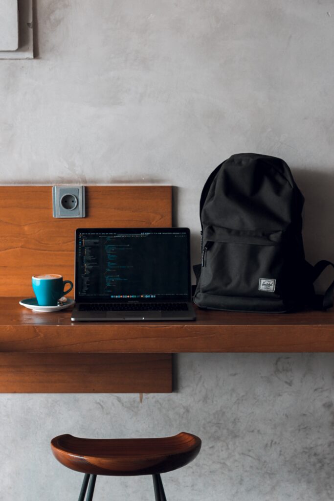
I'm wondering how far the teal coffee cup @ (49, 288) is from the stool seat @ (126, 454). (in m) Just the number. 0.47
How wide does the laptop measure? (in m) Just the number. 0.31
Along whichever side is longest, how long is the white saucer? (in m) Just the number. 0.14
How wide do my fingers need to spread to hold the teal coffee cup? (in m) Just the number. 0.10
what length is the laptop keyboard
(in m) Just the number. 0.28
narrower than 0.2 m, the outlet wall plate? Yes.
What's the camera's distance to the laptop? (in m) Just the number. 2.13
